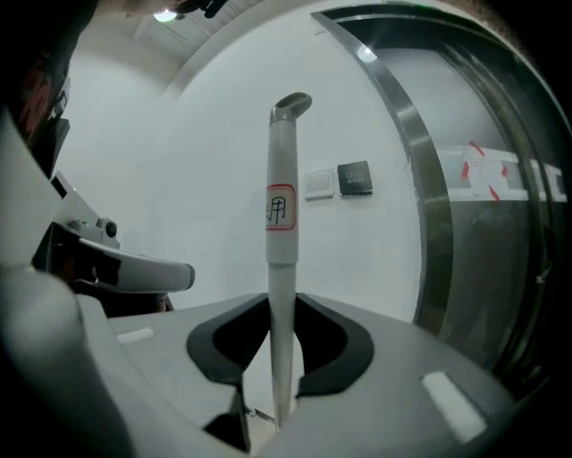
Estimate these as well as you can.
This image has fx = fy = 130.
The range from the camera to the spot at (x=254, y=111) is 514 millimetres.
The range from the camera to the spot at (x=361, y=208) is 340 millimetres.
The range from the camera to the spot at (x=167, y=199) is 836 millimetres.
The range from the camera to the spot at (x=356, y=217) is 345 millimetres.
